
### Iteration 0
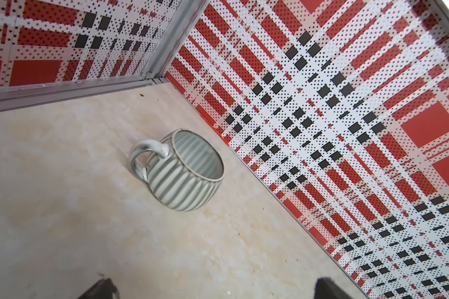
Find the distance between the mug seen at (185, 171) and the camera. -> 0.24 metres

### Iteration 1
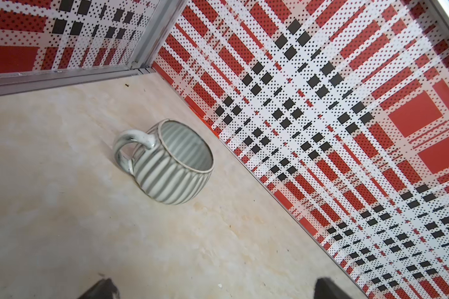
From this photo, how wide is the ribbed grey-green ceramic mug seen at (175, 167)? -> 0.10 metres

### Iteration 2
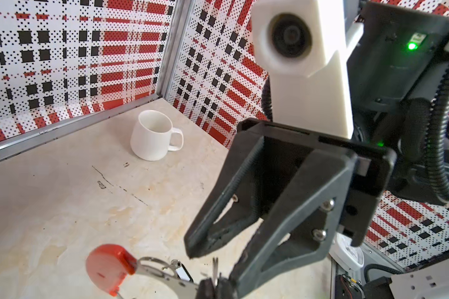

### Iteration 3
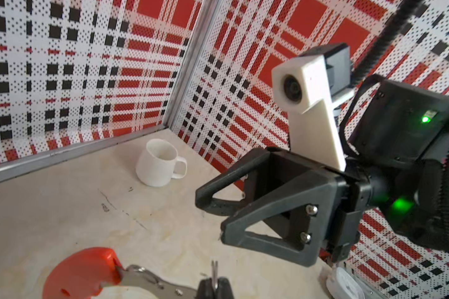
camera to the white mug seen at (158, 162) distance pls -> 0.50 metres
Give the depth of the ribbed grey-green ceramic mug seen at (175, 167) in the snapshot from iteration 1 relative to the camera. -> 0.24 metres
